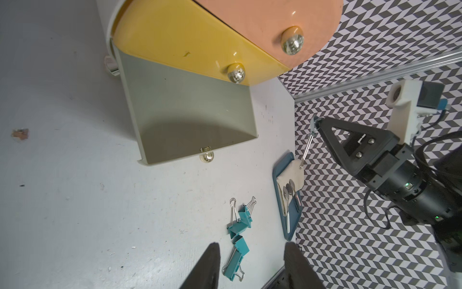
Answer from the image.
<question>Compute the left/right, up/down and forward/back components of the move to the yellow drawer at (167, 32), in the hand frame. Reply in plain English.</question>
<answer>My fingers reach the yellow drawer at (167, 32) once I move 6.1 cm to the left, 11.1 cm up and 9.3 cm forward.</answer>
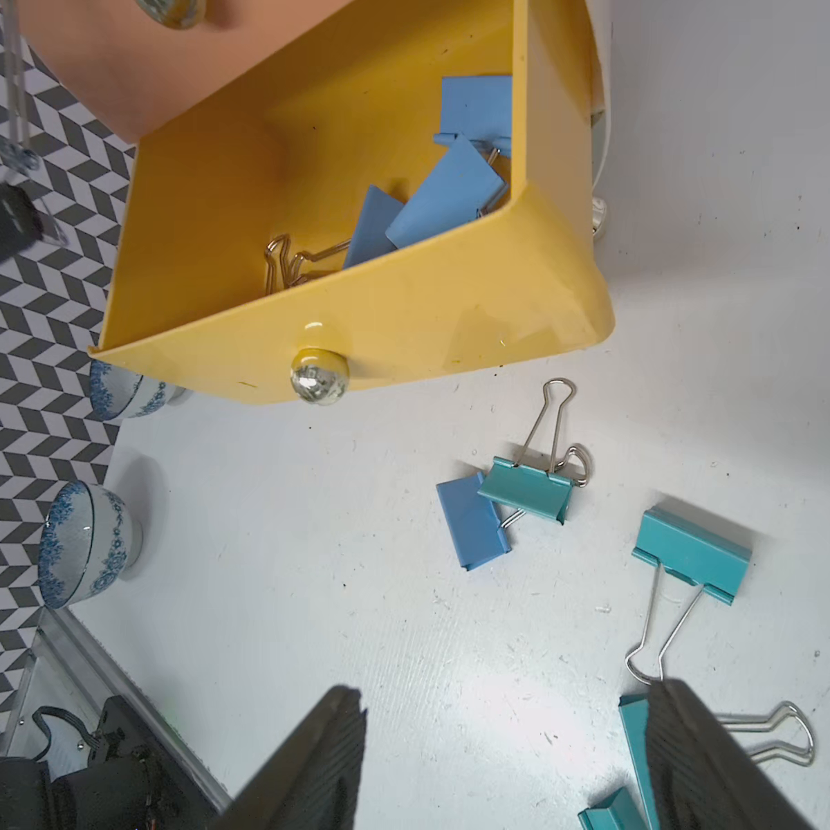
<question>Compute the left/right, up/down and forward/back components of the move to the yellow drawer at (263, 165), in the hand frame. Reply in plain English.</question>
<answer>My fingers reach the yellow drawer once I move 12.4 cm to the left, 9.5 cm up and 24.7 cm forward.</answer>
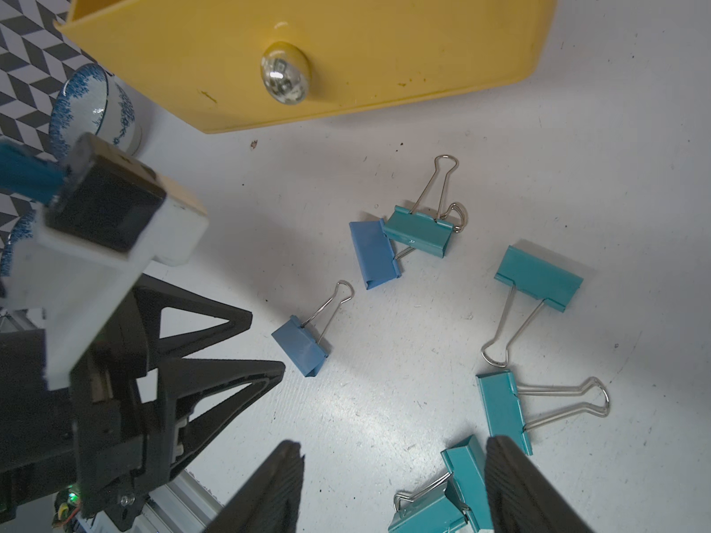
<question>Compute the left/right, up/down and forward/back components of the move to the yellow drawer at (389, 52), in the hand frame. Reply in plain English.</question>
<answer>My fingers reach the yellow drawer once I move 0.4 cm to the right, 11.0 cm up and 9.0 cm forward.</answer>
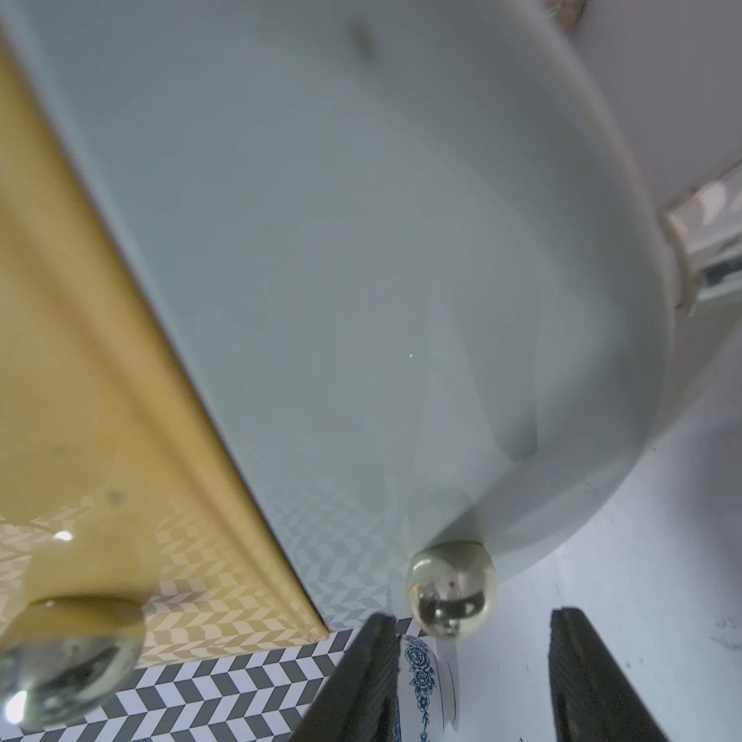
<question>Compute the left/right, up/down and forward/back components of the move to the round metal knob at (451, 570), in the hand frame. Reply in plain English.</question>
<answer>My fingers reach the round metal knob at (451, 570) once I move 0.0 cm to the left, 1.0 cm up and 0.5 cm forward.</answer>
